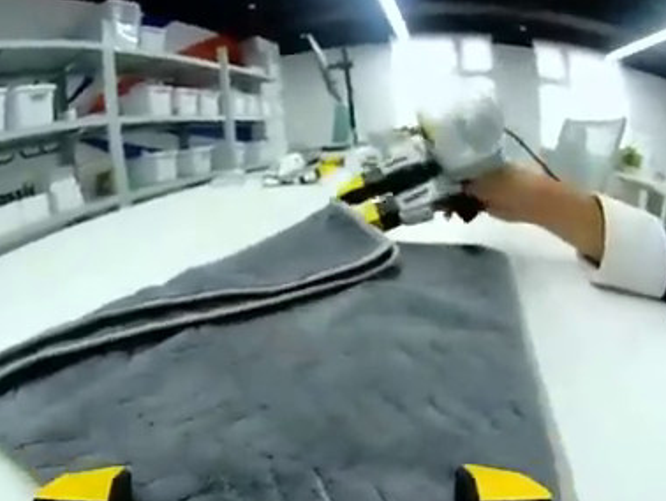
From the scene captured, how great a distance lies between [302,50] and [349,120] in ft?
14.40

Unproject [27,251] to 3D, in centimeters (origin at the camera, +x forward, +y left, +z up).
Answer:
(62.9, 66.9, 2.6)

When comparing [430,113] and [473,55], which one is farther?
[473,55]

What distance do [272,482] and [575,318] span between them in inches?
10.02

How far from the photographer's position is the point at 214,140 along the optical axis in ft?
13.30

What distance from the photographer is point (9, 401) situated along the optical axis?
0.500ft

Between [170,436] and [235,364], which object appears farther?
[235,364]

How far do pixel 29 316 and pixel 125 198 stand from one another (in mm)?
2317

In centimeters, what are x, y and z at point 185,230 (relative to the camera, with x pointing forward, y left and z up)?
(60.1, 24.7, 3.9)

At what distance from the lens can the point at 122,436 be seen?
0.14m

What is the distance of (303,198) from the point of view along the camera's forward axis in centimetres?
83.1

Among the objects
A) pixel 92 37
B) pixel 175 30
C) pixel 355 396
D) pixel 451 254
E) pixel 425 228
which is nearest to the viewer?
pixel 355 396

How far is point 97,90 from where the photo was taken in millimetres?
2503

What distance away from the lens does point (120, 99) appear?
8.466 ft

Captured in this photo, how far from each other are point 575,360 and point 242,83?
4.98 m

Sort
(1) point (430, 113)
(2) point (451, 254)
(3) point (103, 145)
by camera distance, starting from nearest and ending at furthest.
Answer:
(1) point (430, 113)
(2) point (451, 254)
(3) point (103, 145)

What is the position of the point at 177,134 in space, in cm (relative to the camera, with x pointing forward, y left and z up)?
(364.9, 161.7, 128.8)

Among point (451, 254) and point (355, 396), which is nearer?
point (355, 396)

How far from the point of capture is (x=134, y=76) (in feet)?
9.39

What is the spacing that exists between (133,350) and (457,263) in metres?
0.30

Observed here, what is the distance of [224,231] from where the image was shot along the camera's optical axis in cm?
56.0

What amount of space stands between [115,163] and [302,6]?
348.5 centimetres

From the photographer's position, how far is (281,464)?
0.13m
